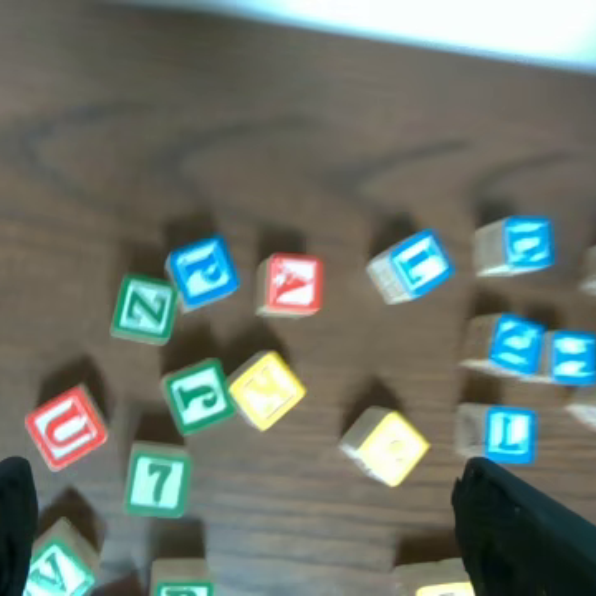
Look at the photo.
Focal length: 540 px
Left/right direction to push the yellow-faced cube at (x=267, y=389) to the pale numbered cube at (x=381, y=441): right.
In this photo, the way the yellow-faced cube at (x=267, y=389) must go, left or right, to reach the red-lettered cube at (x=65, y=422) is left.
